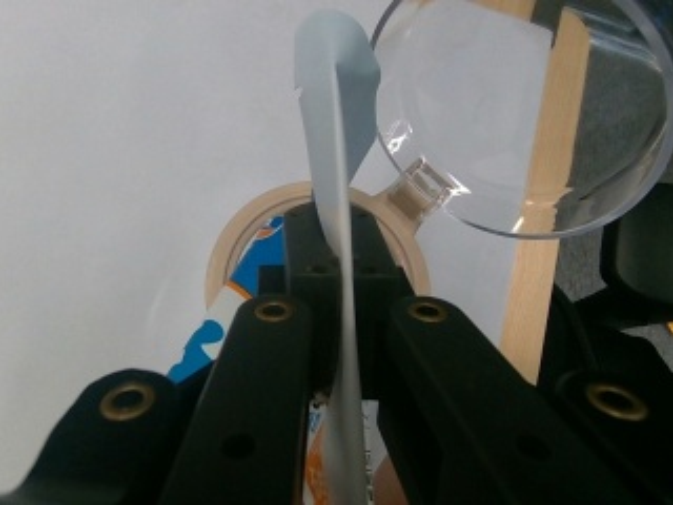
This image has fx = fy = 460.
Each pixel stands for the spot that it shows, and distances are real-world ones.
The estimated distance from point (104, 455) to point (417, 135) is 13.0cm.
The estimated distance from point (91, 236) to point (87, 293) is 3.1cm.
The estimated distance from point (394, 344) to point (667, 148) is 7.6cm.
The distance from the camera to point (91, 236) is 23.8cm.
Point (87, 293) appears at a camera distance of 23.1cm.
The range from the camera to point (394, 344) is 7.6cm.
